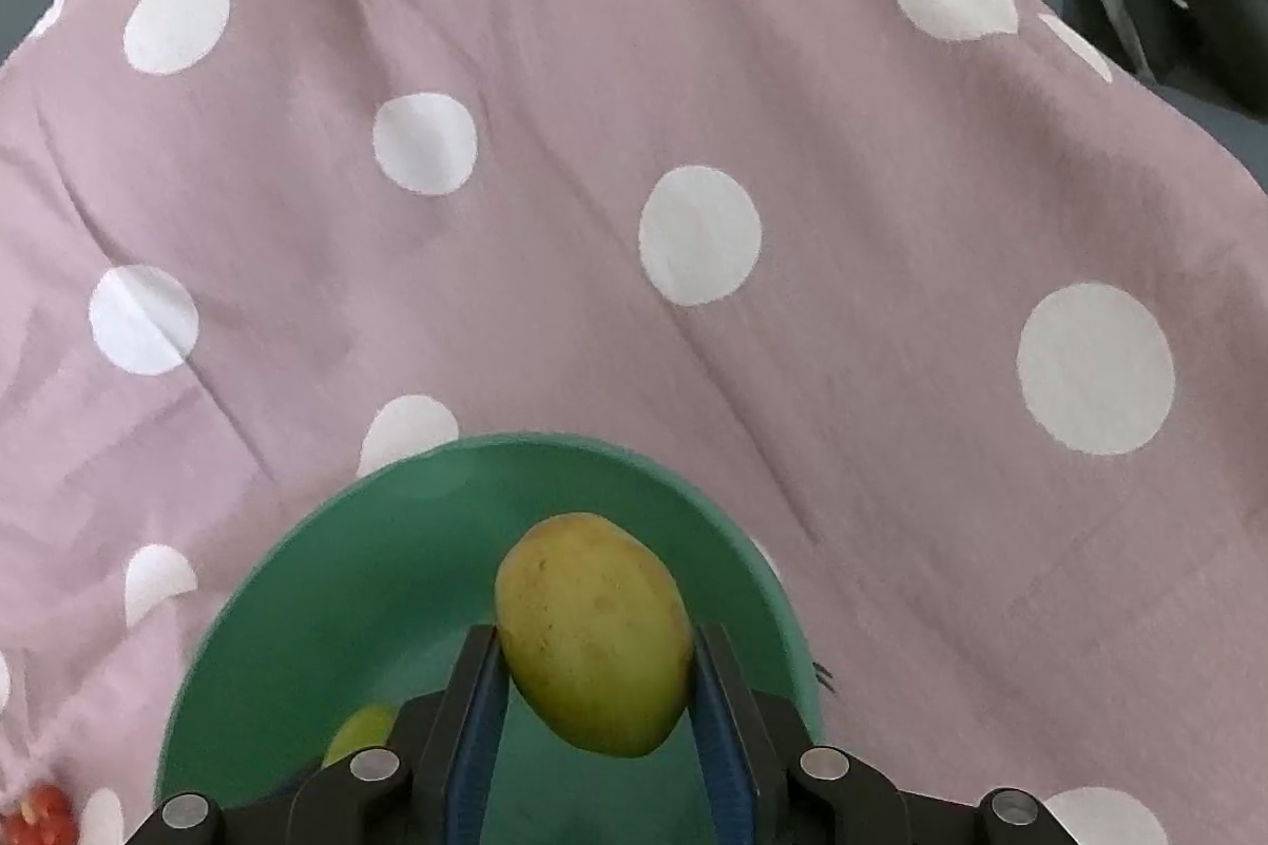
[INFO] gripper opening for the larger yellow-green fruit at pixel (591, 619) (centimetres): 3
